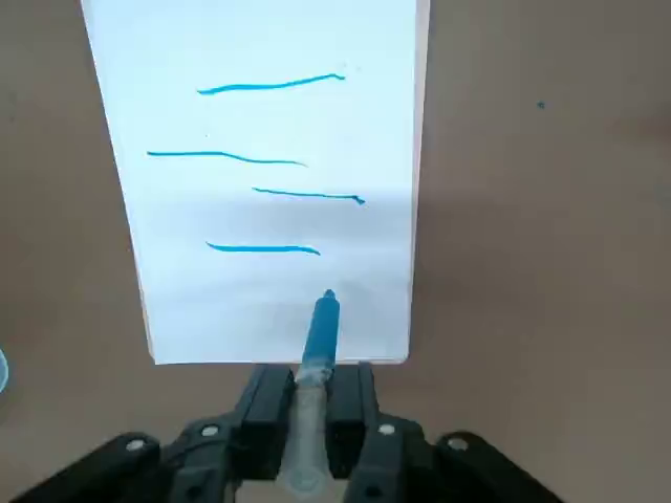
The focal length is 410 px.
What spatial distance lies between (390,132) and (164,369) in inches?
10.82

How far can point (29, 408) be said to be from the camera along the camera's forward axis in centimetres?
36.9

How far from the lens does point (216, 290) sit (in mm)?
329

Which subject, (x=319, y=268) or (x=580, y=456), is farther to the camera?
(x=580, y=456)

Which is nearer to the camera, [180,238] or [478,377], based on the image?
[180,238]

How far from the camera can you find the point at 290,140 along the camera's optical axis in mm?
292

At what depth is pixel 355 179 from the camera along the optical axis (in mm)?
300

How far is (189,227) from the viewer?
0.31m

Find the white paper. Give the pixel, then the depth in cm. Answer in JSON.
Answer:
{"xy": [262, 304], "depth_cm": 33.2}

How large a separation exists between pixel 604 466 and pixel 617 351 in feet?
0.42

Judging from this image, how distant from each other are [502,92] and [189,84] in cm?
21.9

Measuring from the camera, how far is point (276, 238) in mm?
315

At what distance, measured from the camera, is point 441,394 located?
14.16 inches

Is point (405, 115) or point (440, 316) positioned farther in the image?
point (440, 316)

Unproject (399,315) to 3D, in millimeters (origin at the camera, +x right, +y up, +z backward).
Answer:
(50, -49, -334)

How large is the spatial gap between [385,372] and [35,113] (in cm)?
33.5

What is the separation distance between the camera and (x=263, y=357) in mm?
348

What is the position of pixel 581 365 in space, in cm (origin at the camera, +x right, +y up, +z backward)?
(21.1, -9.5, -35.0)

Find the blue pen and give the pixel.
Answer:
(322, 331)
